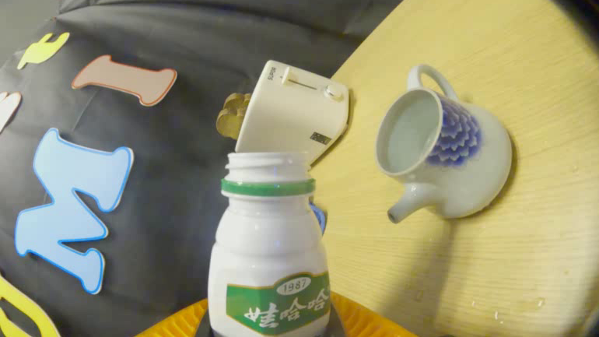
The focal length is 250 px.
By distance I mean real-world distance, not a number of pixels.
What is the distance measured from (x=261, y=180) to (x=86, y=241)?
21.04 inches

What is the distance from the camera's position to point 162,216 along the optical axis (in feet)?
1.42

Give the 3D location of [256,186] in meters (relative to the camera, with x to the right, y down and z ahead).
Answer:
(-0.015, 0.007, 0.086)

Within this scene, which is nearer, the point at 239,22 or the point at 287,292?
the point at 287,292

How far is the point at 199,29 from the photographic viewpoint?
61.2cm

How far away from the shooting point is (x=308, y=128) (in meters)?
0.38

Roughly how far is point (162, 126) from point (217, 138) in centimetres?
13.3

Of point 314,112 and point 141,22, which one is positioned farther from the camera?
point 141,22

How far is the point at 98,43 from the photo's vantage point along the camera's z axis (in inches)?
20.21

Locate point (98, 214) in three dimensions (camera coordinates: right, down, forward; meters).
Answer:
(-0.414, 0.101, 0.383)

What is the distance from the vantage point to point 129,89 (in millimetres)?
506

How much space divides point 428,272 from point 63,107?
805 mm

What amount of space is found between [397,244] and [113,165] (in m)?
0.53

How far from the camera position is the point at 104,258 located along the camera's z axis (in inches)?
14.40

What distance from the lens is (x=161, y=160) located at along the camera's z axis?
466mm

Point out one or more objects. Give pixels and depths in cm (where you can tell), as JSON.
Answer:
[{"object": "teapot", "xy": [447, 152]}, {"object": "wooden counter", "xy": [510, 44]}, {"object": "water bottle", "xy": [271, 278]}, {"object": "white toaster", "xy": [299, 108], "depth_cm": 37.1}]

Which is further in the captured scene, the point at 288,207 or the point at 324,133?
the point at 324,133

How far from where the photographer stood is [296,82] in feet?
1.25
